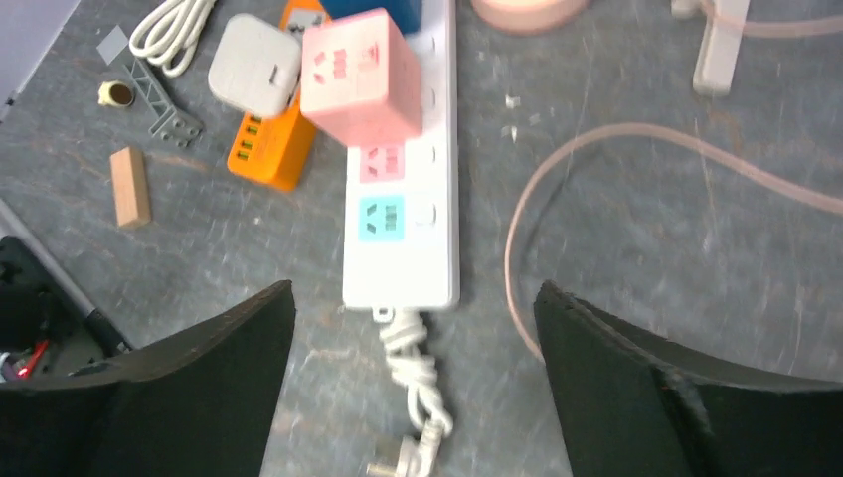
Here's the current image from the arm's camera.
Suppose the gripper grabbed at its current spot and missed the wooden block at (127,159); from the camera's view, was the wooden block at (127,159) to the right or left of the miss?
left
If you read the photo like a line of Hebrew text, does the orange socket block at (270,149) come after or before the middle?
after
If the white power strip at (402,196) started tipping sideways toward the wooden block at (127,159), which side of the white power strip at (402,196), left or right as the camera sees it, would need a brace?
left
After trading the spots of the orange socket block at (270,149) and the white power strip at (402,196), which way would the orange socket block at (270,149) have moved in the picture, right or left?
right
